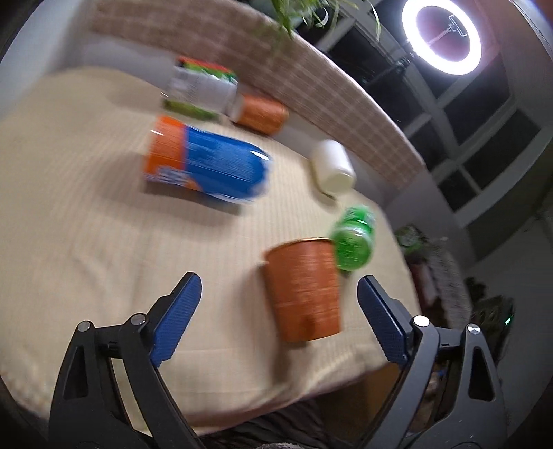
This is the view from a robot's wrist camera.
Along the viewing direction, how far away is the spot at pixel column 160, row 94 (inches)? Leave out the unit. 10.2
If you measured from the camera, would the spot at pixel column 397, row 158 or the spot at pixel column 154, row 130 be closer? spot at pixel column 154, row 130
how far away is the spot at pixel column 454, row 194 from the camera in this shot
Measure in inches. Leave out the unit. 61.3
The spot at pixel column 397, row 158 from the spot at pixel column 160, row 94, distance (inches)? Leave out the unit. 22.4
what is distance between the spot at pixel column 154, row 130 and the spot at pixel column 438, row 169
Measure in inches. Leave out the unit. 87.6
For this image, is the camera closer to the spot at pixel column 241, row 264 or not, when compared with the spot at pixel column 158, row 163? Answer yes or no. No.
